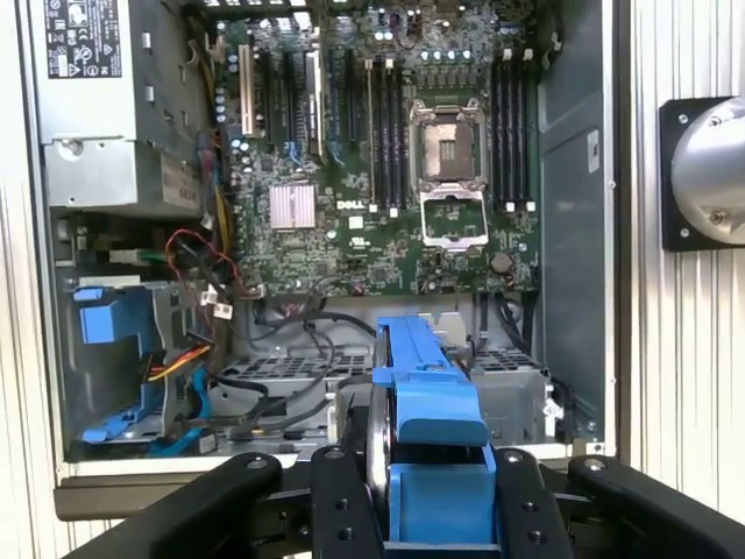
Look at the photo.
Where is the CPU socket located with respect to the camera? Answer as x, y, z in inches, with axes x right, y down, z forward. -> 2.8, -5.9, 18.0
